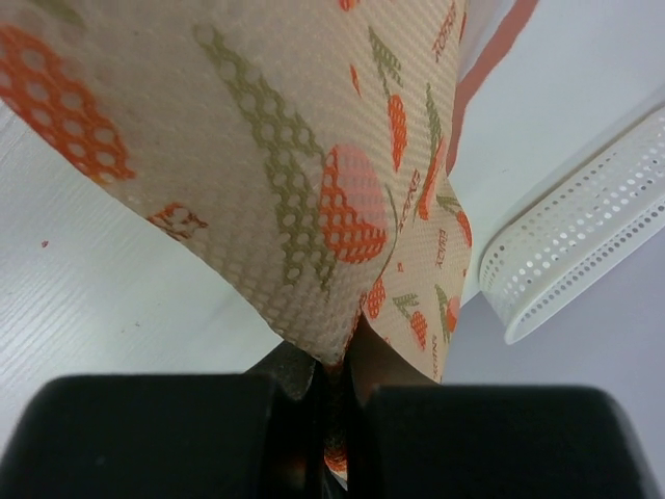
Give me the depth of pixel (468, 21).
about 208 mm
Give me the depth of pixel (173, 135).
about 59 mm
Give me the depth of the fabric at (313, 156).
about 74 mm
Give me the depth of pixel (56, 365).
about 223 mm
